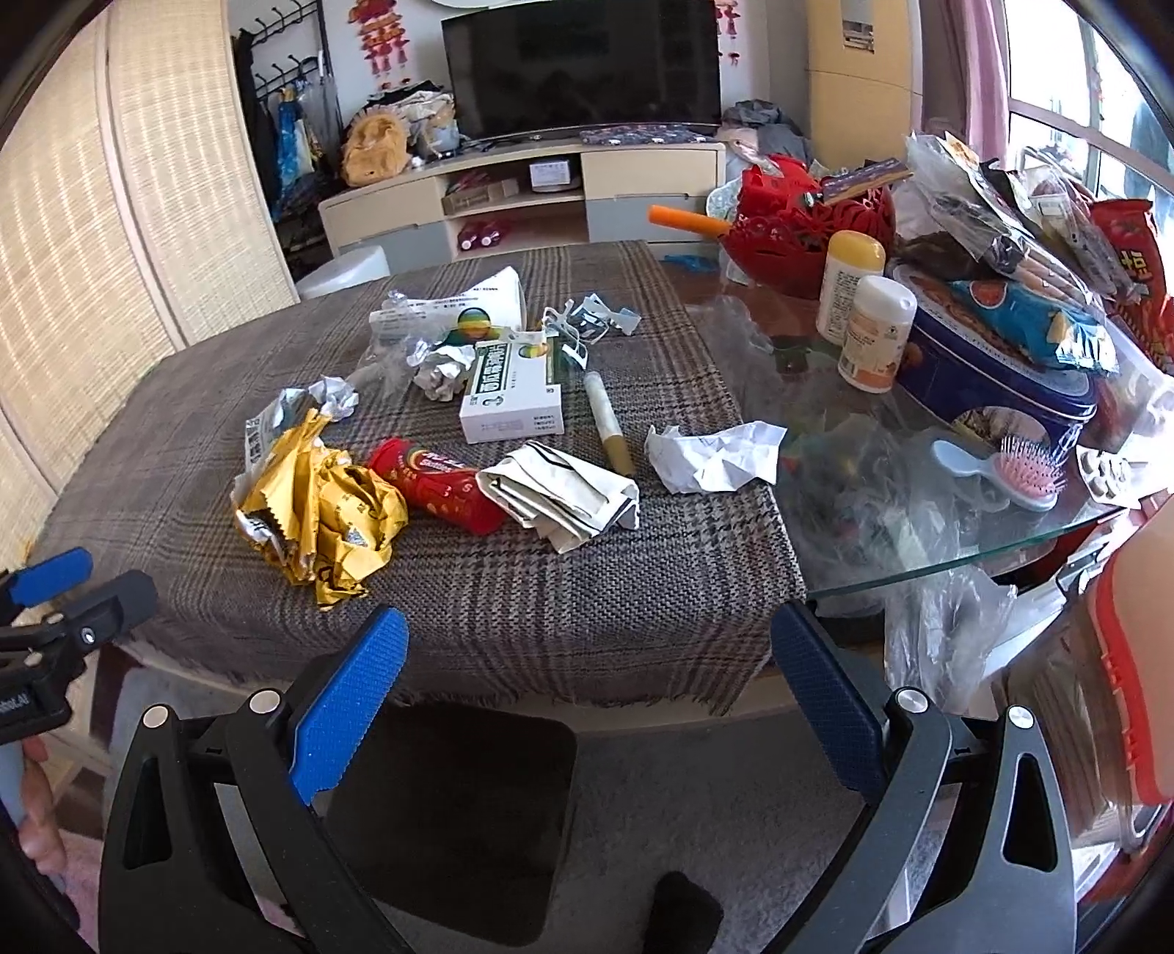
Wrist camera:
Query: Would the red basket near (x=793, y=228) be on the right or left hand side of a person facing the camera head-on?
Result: left
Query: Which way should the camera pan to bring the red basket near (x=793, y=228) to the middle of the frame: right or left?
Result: right
